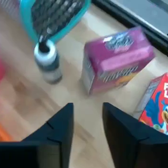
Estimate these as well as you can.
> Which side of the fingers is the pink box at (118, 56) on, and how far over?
The left/right displacement of the pink box at (118, 56) relative to the tool tip is 1.4 inches to the right.
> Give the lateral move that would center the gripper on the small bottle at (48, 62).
The off-center distance of the small bottle at (48, 62) from the gripper centerline is 1.9 inches to the left.
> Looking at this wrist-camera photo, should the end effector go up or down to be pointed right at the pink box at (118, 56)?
Pointing the TCP at the pink box at (118, 56) means moving it in the image up.
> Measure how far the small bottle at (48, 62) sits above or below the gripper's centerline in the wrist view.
In the gripper's frame, the small bottle at (48, 62) sits relative to its pointing line, up or down, at 0.5 inches up.
